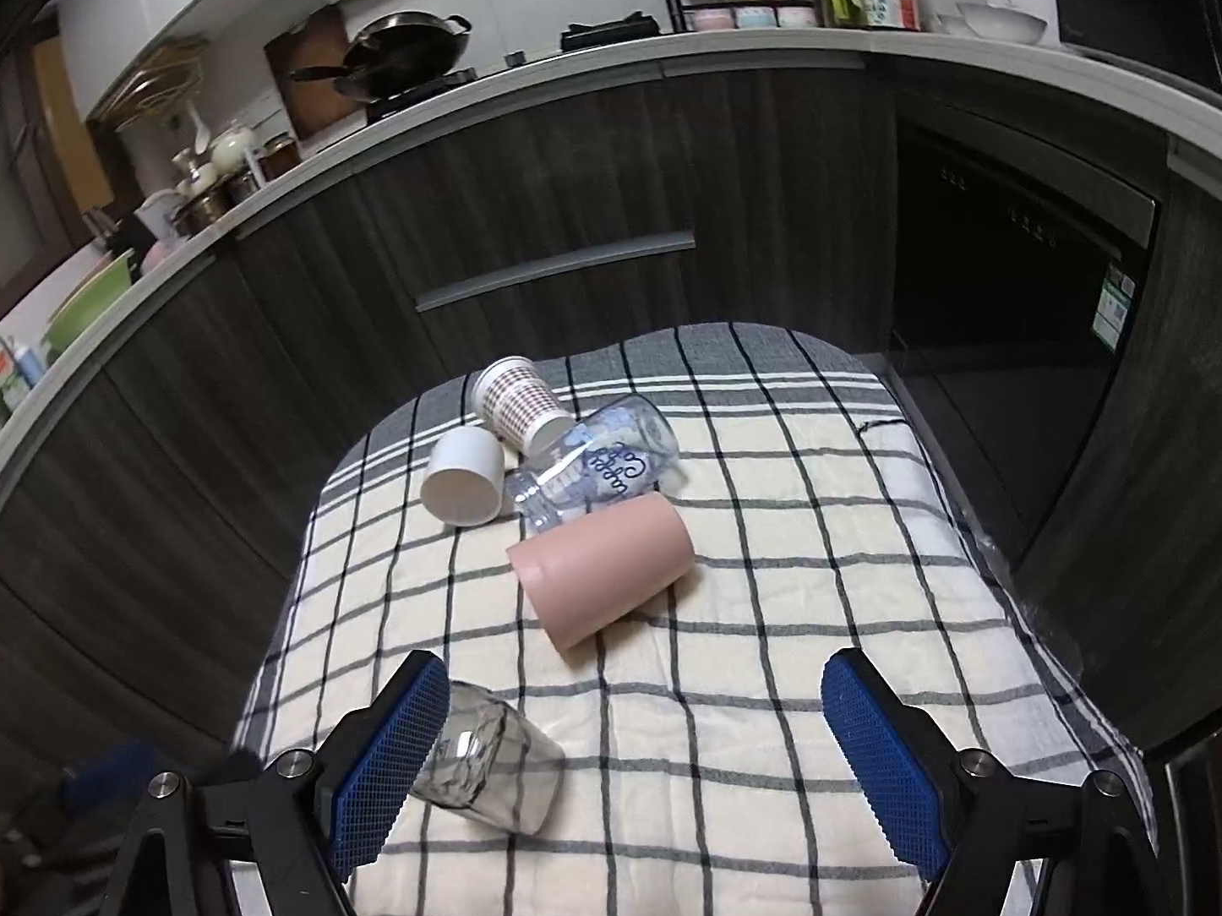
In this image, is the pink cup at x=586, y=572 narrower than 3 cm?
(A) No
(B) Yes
(A) No
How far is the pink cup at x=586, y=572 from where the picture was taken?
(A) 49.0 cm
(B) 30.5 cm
(B) 30.5 cm
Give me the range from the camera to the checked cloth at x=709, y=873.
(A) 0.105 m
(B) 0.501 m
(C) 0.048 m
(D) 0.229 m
(D) 0.229 m
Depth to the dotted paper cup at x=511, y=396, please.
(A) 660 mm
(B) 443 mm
(B) 443 mm
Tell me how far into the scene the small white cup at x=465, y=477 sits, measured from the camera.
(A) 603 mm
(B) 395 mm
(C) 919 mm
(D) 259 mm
(B) 395 mm
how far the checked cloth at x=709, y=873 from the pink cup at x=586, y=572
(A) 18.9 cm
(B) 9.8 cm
(A) 18.9 cm
